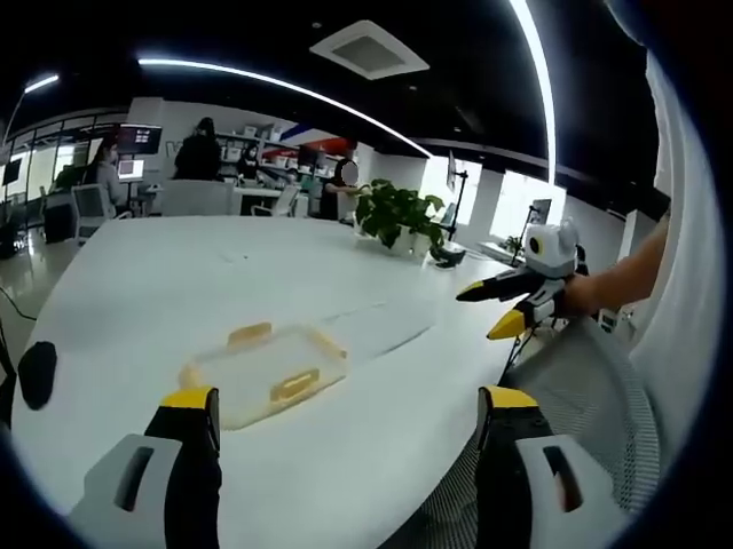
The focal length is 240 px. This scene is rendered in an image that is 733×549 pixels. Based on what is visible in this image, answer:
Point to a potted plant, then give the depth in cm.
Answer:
[395,213], 86.5 cm

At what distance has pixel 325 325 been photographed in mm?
380

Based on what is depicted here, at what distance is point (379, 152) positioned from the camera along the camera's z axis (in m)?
5.73

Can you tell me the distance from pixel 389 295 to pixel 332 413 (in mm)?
363

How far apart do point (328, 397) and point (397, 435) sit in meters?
0.09

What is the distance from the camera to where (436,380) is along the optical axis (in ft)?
1.00

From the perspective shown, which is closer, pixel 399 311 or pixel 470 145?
pixel 399 311

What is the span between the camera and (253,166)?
3775 millimetres

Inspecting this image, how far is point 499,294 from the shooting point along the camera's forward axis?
0.33 meters

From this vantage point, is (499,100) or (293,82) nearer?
(499,100)

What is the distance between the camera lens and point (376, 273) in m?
0.69

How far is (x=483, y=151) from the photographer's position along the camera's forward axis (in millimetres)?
4187

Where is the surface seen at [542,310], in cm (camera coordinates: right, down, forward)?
(22.9, 4.1, 23.9)

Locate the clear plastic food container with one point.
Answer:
[263,371]

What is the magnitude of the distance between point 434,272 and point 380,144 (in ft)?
18.68

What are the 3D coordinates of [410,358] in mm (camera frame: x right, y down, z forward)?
(75, 121, 344)

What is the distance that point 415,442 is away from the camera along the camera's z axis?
7.94 inches

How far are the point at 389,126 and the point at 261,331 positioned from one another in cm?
533.0
